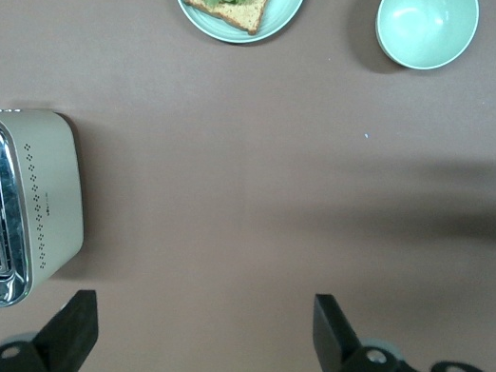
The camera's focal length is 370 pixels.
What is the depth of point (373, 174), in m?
0.591
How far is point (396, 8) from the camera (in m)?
0.532
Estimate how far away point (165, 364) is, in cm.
66.8
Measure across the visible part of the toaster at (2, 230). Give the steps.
Real size ≈ 25.9 cm
Edges: (2, 109), (2, 306)
Size in the image = 306 − 109 = 197 px
